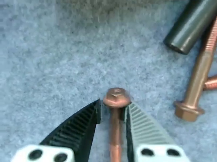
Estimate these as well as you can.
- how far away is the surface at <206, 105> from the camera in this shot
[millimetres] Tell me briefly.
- 114 mm.
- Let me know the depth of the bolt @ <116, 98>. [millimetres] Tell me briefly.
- Somewhere near 106 mm.
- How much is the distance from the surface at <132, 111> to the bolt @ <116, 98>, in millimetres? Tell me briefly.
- My estimate is 14 mm.
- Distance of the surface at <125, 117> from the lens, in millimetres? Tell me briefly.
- Roughly 107 mm.
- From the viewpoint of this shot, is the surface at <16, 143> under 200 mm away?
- yep
